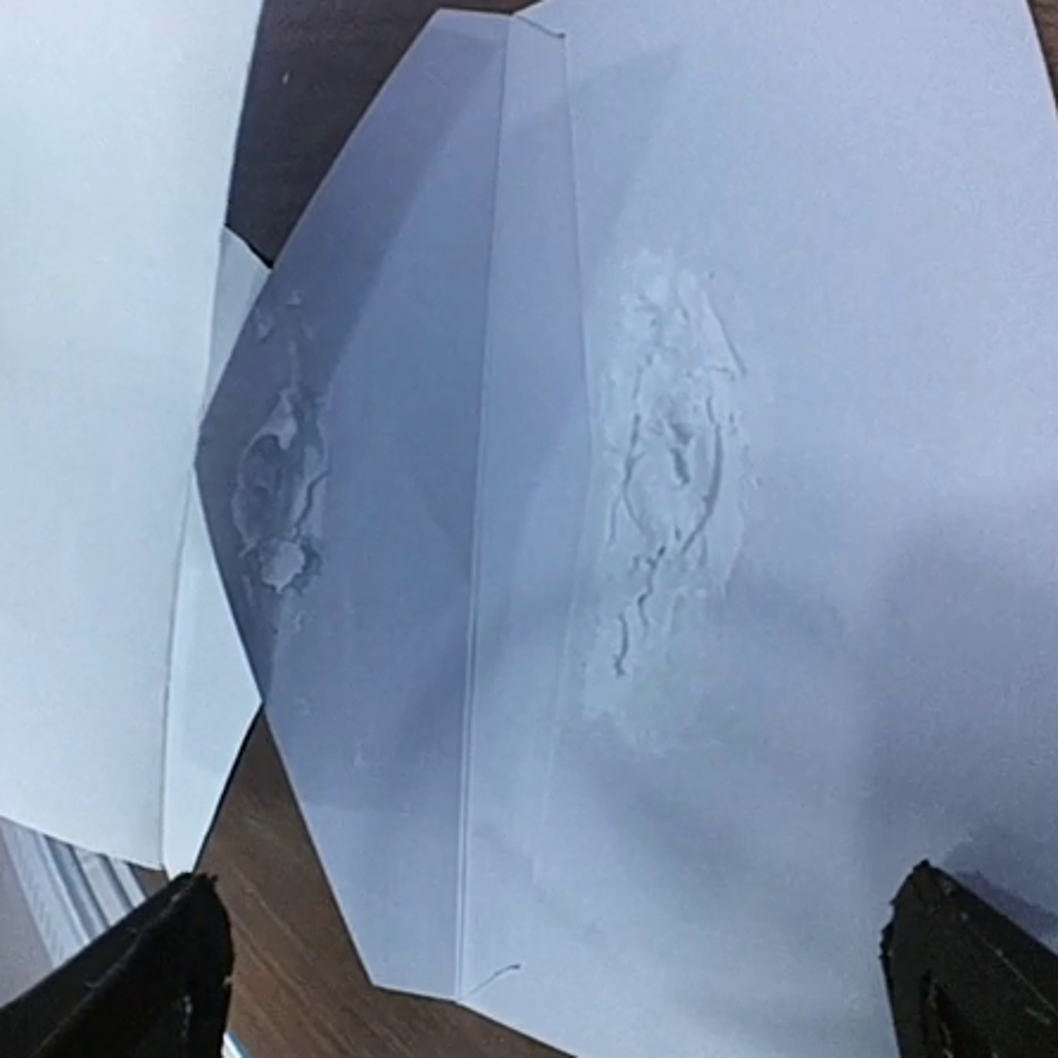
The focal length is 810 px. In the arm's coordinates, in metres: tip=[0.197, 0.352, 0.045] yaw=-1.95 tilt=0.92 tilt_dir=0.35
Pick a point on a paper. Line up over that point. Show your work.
Paper: at (655, 471)
Spot straight below the gripper: (693, 884)
Gap right in the image ≈ -0.004 m
Gap up in the image ≈ 0.066 m
Image right, in the arm's axes = (cos(yaw), sin(yaw)) = (cos(-1.95), sin(-1.95)) = (-0.370, -0.929)
Image up, in the arm's axes = (-sin(yaw), cos(yaw)) = (0.929, -0.370)
Move = gap right * image right + gap up * image up = -0.004 * (-0.370, -0.929) + 0.066 * (0.929, -0.370) = (0.063, -0.021) m
Goal = tip + move = (0.197, 0.352) + (0.063, -0.021) = (0.260, 0.331) m
Length of the move = sqrt(0.063^2 + (-0.021)^2) = 0.066 m
Lined up before the move (within 0.02 m)? 0.066 >= 0.02, so no
